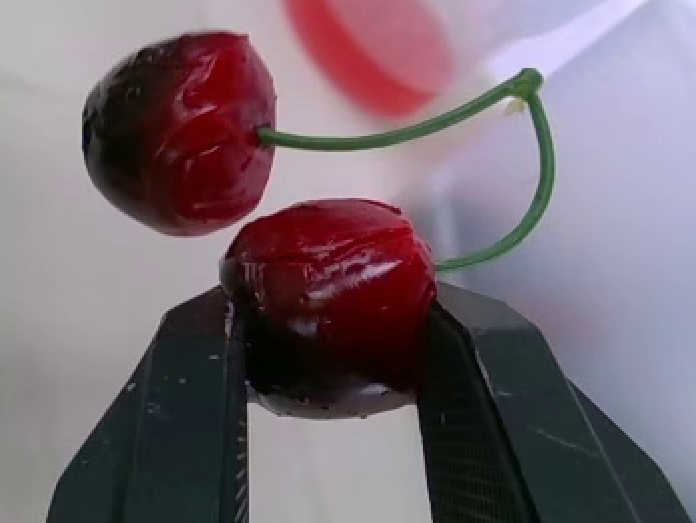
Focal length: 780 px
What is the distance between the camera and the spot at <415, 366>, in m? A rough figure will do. The depth is 0.09m.
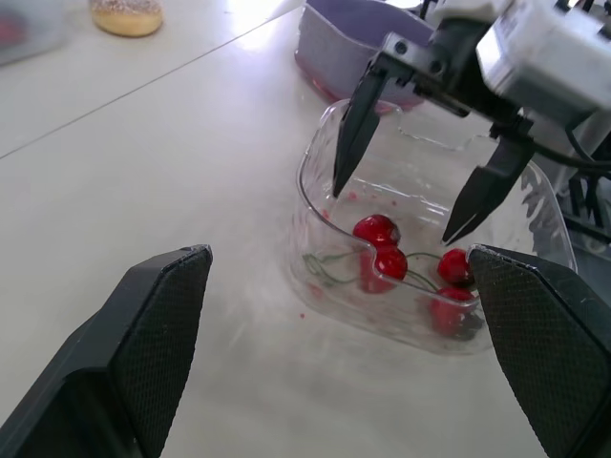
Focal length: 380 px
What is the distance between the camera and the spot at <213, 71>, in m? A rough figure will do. The depth is 0.41m.
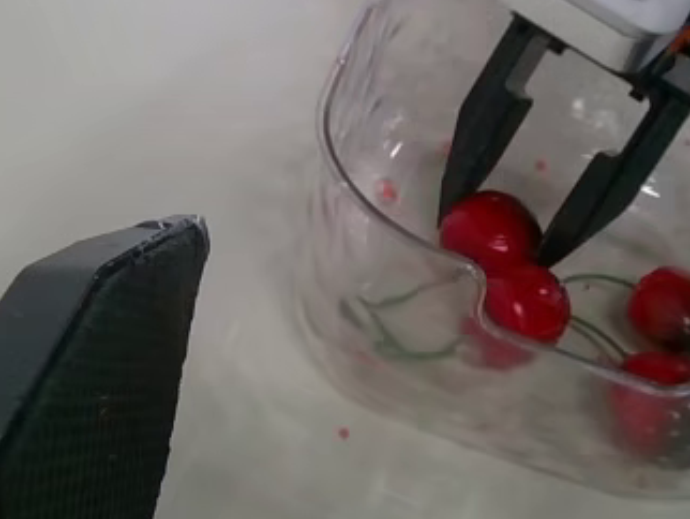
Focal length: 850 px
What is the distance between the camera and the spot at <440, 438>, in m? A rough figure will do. The depth is 0.24m.
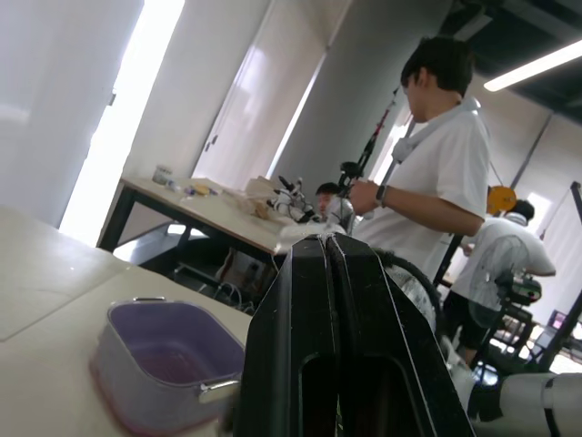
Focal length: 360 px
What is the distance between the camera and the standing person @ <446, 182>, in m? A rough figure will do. The depth is 0.92m.
